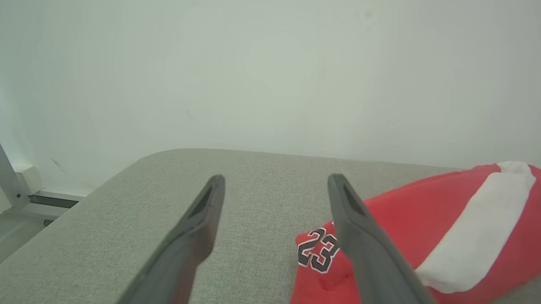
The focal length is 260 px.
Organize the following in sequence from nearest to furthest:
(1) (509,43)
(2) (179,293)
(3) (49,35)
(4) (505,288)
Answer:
1. (2) (179,293)
2. (4) (505,288)
3. (1) (509,43)
4. (3) (49,35)

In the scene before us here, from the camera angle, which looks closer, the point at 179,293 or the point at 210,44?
the point at 179,293

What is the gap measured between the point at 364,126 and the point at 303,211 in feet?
1.19

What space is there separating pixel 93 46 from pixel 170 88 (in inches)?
8.34

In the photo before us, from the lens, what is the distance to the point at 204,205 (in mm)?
88

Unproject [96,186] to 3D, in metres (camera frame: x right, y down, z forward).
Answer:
(-0.547, 0.107, 0.788)

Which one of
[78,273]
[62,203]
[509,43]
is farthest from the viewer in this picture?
[62,203]

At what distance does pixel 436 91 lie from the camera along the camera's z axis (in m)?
0.54

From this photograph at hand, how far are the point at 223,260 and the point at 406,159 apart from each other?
0.53m

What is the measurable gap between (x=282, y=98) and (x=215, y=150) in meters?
0.21

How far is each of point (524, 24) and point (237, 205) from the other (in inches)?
25.02

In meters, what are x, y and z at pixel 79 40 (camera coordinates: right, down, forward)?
(-0.462, -0.271, 0.628)

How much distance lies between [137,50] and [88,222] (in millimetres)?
455

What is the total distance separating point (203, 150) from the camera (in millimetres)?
507

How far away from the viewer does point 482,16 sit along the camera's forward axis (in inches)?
19.06

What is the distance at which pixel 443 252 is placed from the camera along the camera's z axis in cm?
18.0

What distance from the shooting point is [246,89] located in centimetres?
60.3

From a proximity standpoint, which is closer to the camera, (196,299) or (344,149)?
(196,299)

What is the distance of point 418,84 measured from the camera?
54.3cm

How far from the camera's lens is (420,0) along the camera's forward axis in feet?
1.62

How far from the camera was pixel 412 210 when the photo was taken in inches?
8.18

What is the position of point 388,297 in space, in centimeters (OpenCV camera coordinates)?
(3.0, 3.6, 5.9)

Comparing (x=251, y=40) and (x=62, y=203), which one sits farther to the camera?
(x=62, y=203)
